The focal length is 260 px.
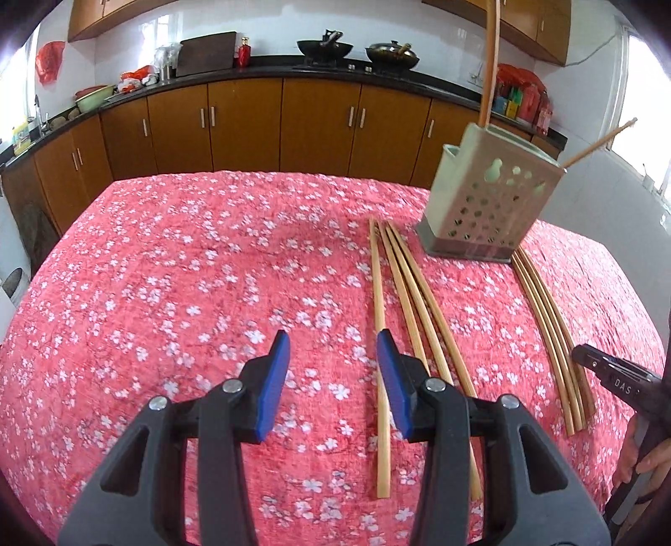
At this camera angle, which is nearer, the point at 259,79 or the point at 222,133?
the point at 259,79

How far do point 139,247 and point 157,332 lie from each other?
0.118m

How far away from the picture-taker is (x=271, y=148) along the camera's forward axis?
120.0 cm

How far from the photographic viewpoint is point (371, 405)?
0.147m

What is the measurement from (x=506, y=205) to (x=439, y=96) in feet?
4.060

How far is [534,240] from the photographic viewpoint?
33.2 centimetres

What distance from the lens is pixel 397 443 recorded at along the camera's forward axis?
12.9cm

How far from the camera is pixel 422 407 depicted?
7.0 centimetres

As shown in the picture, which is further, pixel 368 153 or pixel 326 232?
pixel 368 153

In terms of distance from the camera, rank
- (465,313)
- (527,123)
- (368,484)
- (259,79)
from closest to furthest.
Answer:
1. (368,484)
2. (465,313)
3. (259,79)
4. (527,123)

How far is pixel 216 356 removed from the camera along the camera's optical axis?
15.5cm

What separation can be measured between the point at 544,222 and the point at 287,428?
0.576 m

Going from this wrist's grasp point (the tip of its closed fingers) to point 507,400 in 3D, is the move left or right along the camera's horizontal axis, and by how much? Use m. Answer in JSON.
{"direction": "right", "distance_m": 0.058}

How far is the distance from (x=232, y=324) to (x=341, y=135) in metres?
1.258

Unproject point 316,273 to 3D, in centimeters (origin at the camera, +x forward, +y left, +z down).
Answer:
(22.1, 1.5, -0.1)

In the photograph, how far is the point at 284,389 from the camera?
0.486 ft

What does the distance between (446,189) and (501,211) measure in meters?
0.064

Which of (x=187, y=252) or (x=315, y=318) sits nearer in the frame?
(x=315, y=318)

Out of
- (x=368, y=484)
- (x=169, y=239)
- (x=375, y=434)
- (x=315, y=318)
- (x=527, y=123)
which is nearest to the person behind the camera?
(x=368, y=484)

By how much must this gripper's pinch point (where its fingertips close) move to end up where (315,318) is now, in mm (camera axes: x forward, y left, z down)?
(57, 14, -2)

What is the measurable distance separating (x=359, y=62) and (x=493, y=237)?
1494mm

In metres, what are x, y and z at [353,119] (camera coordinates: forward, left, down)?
(1.124, -0.096, -0.774)

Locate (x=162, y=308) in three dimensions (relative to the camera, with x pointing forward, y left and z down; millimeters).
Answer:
(172, 137, 27)

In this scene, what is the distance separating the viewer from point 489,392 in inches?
6.10

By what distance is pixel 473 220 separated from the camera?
226mm

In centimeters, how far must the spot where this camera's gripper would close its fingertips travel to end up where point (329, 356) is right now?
4.3

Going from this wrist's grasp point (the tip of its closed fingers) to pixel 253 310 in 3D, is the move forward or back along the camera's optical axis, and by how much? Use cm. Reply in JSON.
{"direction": "forward", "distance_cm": 5.5}
